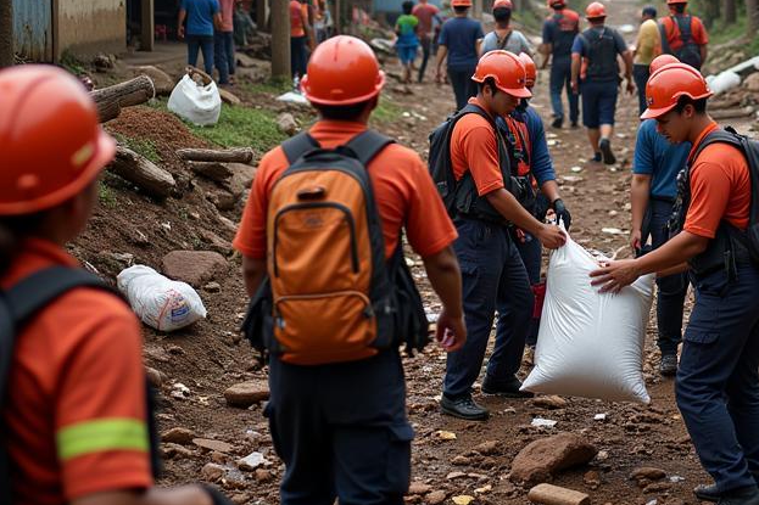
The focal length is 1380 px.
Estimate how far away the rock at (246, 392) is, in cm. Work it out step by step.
Opposite edges: (224, 398), (268, 390)
True size ~ 24.9 cm
Apparent size = sqrt((268 - 224)**2 + (398 - 390)**2) = 45 px
Distance = focal length * true size / apparent size = 1380 * 24.9 / 45 = 763.6 cm
